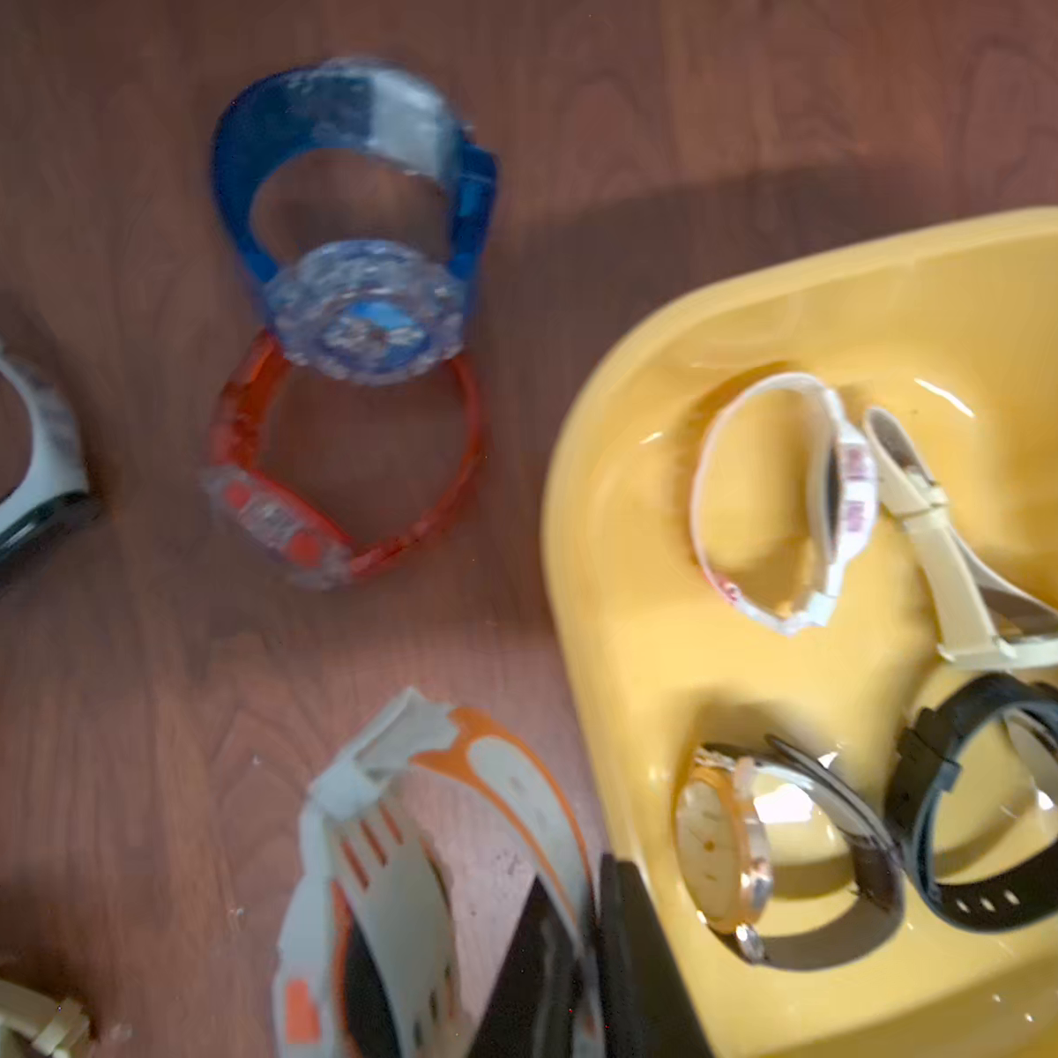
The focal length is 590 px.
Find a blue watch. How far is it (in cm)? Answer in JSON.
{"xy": [366, 310], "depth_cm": 13.0}
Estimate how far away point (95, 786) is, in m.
0.17
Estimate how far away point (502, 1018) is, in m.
0.06
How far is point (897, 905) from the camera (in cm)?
17.6
